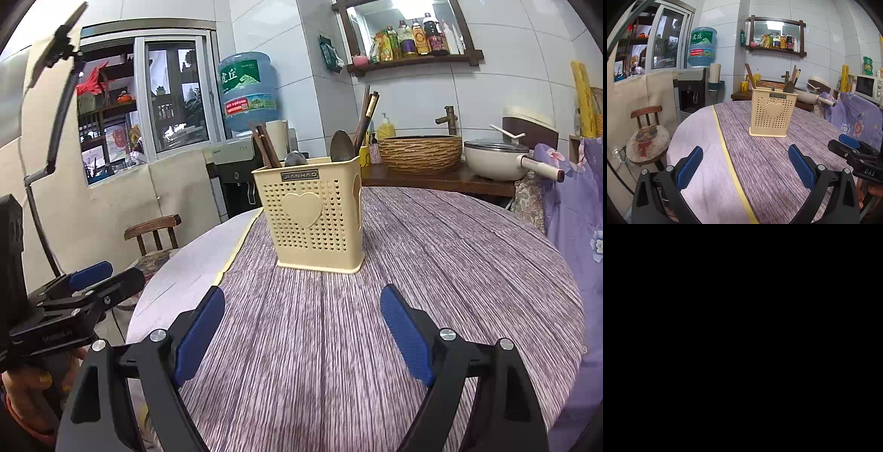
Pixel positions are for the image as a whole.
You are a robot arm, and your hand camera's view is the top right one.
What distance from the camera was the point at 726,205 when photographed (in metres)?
0.131

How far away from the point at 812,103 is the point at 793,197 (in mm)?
920

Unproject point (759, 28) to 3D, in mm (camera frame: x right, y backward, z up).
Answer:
(185, -1046, 1172)

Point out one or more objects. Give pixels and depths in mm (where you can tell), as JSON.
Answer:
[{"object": "water dispenser", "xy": [693, 89]}, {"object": "small wooden chair", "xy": [647, 136]}, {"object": "cream plastic utensil holder", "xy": [772, 113], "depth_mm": 316}, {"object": "yellow edge strip", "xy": [726, 154], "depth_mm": 259}]

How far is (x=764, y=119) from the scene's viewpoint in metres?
0.331

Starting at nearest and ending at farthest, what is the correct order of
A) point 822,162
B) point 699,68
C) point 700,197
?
point 700,197 → point 822,162 → point 699,68

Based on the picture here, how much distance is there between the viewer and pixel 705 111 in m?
0.513

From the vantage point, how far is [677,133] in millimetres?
313

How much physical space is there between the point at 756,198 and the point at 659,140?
524 mm

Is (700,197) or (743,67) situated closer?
(700,197)

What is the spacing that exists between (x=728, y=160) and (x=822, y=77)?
1489 mm

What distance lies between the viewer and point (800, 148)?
293mm

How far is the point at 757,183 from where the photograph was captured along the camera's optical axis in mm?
182

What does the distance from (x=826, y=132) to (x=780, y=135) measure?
0.268m

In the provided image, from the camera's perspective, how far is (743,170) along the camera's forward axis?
21.3cm

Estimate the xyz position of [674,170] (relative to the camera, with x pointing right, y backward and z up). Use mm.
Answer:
(-55, -61, -43)

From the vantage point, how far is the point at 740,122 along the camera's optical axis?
1.416ft

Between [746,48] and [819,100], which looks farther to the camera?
[746,48]
